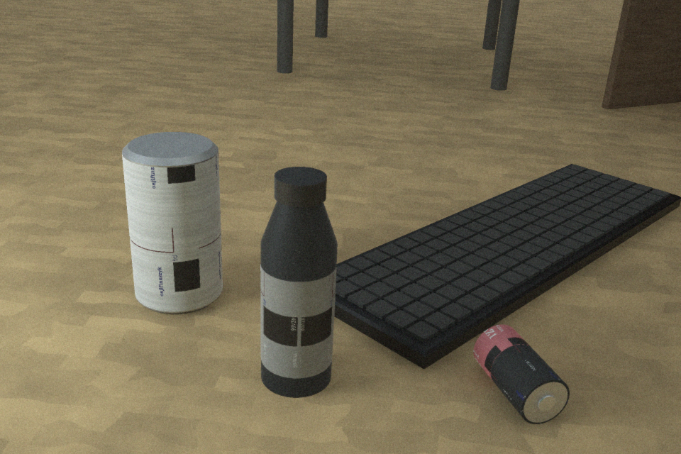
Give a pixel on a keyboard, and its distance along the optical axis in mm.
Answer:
(489, 259), 579 mm

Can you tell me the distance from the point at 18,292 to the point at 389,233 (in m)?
0.320

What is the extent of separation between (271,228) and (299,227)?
1.8cm

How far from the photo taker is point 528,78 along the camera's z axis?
1292mm

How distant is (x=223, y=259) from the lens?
1.945 feet

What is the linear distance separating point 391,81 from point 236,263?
2.339ft

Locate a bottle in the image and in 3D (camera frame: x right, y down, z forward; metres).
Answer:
[298,286], at (-0.024, 0.034, 0.399)

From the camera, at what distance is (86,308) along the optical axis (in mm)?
514

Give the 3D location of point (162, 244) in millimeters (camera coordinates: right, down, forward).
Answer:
(-124, 12, 483)

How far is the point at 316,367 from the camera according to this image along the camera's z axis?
0.428 meters

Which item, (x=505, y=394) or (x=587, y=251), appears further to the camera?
(x=587, y=251)

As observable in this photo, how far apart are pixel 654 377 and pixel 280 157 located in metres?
0.500

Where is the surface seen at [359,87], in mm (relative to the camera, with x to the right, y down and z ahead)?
(32, -235, 1168)

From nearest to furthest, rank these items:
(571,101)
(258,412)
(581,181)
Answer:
(258,412), (581,181), (571,101)

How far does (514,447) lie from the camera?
402 mm

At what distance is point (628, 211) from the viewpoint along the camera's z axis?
68.8 cm

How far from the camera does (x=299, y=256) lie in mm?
392

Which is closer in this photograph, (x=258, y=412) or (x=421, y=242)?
(x=258, y=412)

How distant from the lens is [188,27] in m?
1.624
